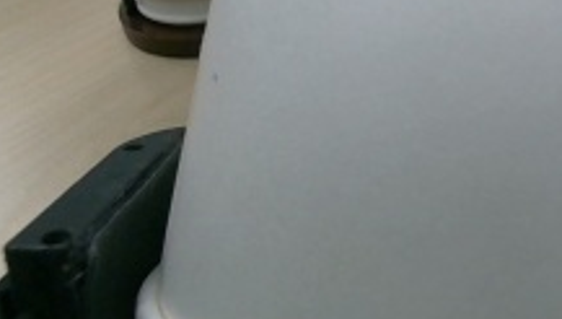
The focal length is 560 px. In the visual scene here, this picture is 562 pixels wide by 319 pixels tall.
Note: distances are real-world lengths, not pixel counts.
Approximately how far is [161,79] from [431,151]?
0.250 m

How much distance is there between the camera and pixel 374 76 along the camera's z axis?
0.173 feet

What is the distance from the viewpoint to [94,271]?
7.0cm

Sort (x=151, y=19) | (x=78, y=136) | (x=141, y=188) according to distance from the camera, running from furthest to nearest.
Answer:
(x=151, y=19)
(x=78, y=136)
(x=141, y=188)

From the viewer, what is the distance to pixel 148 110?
0.269m

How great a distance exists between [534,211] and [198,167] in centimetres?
3.8

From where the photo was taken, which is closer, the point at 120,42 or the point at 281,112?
the point at 281,112

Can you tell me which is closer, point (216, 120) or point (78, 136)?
point (216, 120)

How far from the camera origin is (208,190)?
0.219 feet

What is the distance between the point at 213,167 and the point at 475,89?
0.031 meters

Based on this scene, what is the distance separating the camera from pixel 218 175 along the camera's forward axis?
0.065m

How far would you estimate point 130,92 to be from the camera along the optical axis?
28.3 centimetres

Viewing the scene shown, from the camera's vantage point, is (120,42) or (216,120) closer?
(216,120)

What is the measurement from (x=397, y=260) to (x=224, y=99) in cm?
2.6

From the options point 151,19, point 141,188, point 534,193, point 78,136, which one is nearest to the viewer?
point 534,193

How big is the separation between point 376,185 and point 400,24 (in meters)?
0.015

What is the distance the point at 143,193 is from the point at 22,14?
341mm

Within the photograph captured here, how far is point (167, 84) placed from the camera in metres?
0.283

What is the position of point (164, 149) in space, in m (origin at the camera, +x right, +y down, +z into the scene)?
(-0.017, -0.002, 0.088)

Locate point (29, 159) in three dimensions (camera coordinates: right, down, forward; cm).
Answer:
(-10.5, -0.1, 25.8)

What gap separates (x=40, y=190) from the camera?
241 millimetres

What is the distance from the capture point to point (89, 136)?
0.863 feet

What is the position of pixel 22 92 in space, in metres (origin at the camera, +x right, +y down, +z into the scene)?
(-0.127, -0.034, 0.301)
